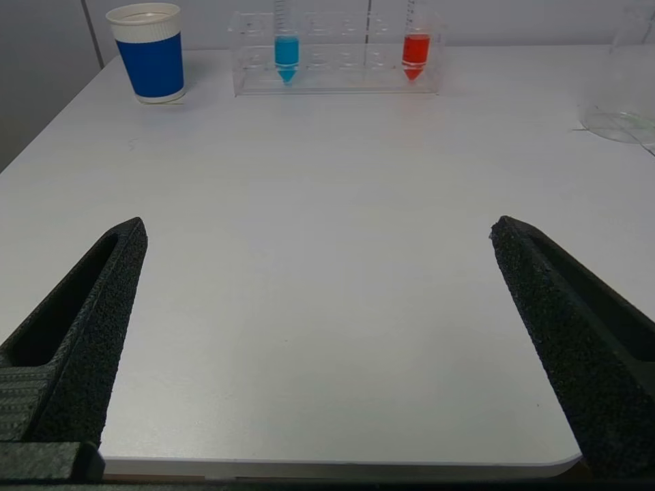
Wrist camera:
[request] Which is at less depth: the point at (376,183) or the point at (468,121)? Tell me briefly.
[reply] The point at (376,183) is closest.
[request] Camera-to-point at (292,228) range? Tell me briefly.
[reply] It's about 33.2 centimetres away.
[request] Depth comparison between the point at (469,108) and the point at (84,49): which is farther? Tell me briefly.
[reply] It's the point at (84,49).
